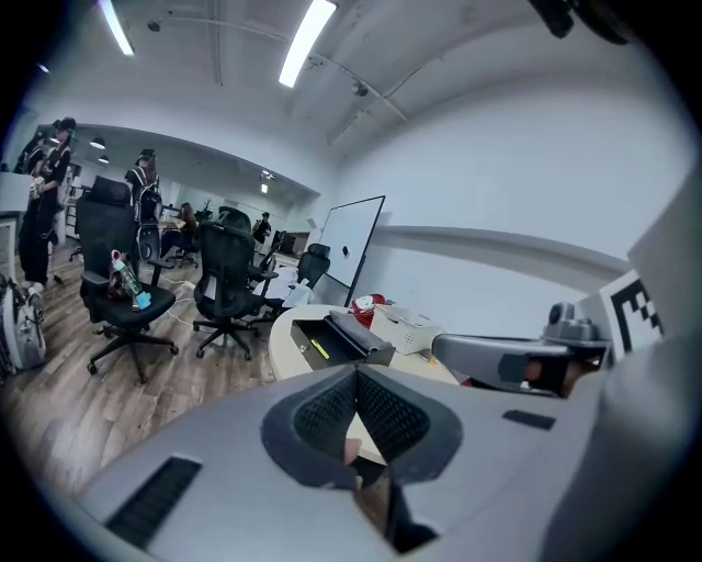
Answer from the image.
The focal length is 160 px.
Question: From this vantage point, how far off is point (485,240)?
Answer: The photo places point (485,240) at a depth of 84.9 cm.

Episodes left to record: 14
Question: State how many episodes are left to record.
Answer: 14 episodes

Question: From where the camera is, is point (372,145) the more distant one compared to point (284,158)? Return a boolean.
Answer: false

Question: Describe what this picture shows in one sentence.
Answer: A fisheye view over a grey gripper with dark textured jaws shows an office with black swivel chairs, a round table holding an open dark box and a white basket, a whiteboard, and several people in the background.

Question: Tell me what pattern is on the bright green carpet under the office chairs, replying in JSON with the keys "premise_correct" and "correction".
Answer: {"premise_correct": false, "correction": "The floor under the chairs is not bright green carpet; it has a brownish-grey wood-plank look."}

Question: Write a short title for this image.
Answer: Gripper's view of a busy office

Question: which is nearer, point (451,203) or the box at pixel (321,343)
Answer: In this photo, of point (451,203) and the box at pixel (321,343), the one closer to the camera is the box at pixel (321,343).

